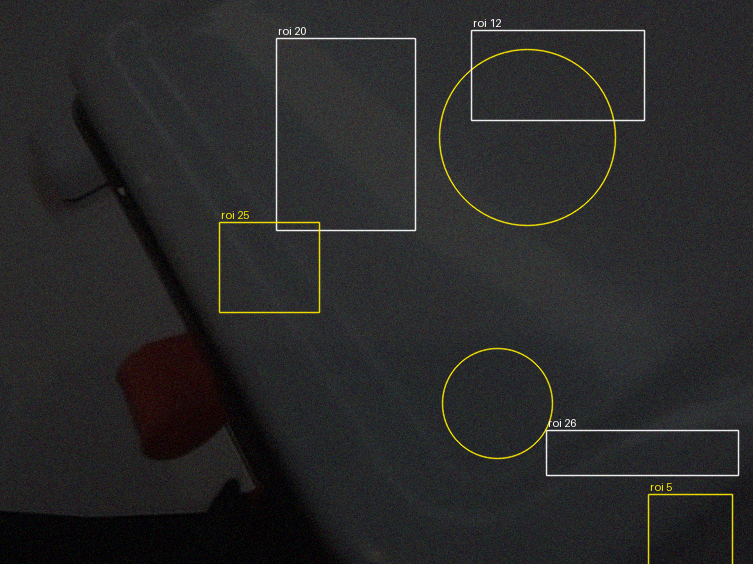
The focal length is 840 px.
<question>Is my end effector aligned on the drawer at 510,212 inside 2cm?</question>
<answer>no</answer>
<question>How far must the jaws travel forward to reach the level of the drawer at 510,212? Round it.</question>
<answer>2cm</answer>
